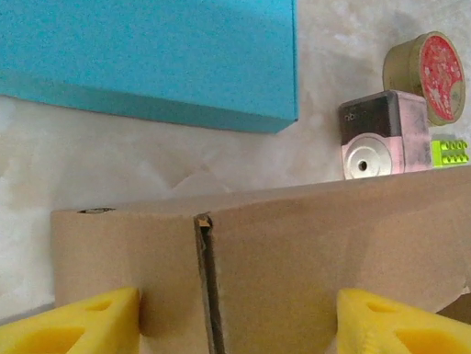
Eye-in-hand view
1. Which way should the end effector shift to line up with the pink block at (386,133), left or right? Reply in plain English.
The pink block at (386,133)? right.
2. Lateral offset direction of the flat blue box at (131,34) relative to the TCP: left or right? Reply in plain English.
Left, that's it.
3. Along the approach axis, how far is the flat blue box at (131,34) ahead of the jaws (inches)? Reply in plain English.
5.6 inches.
4. Forward gap along the tool axis between gripper tips and the pink block at (386,133) (inches)? Reply in plain English.
8.3 inches.
